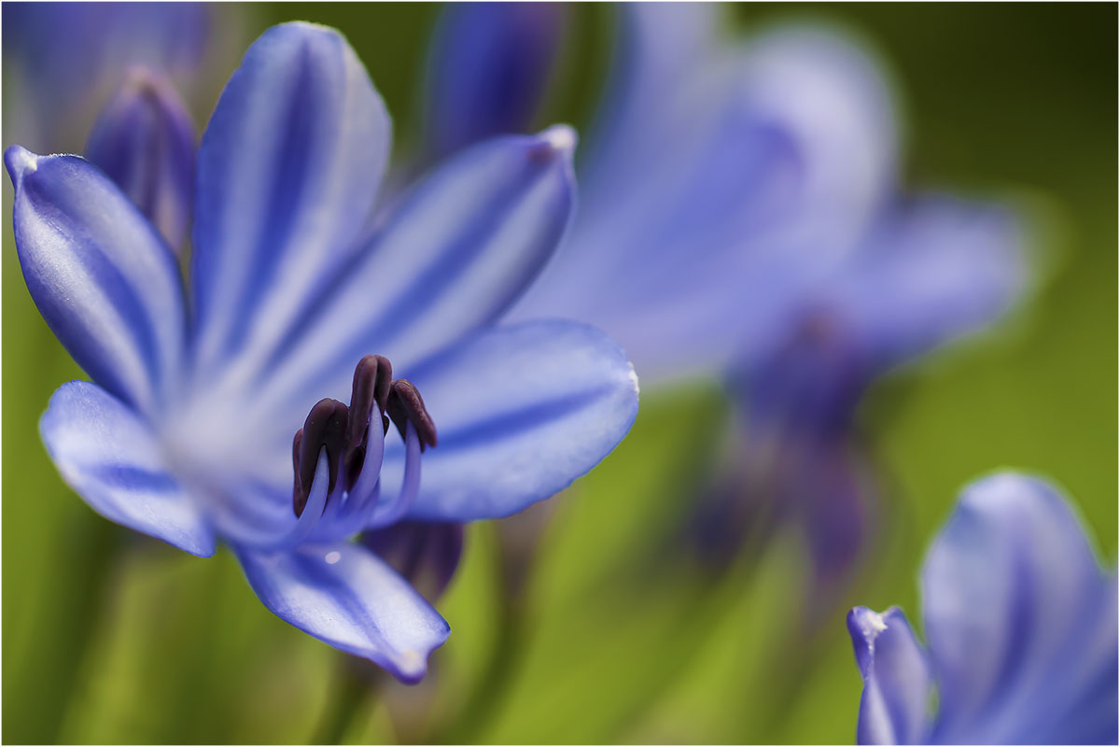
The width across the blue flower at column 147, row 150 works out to 7 mm.
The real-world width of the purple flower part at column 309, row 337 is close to 39 mm.
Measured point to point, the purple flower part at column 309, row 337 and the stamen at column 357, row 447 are 14 mm apart.
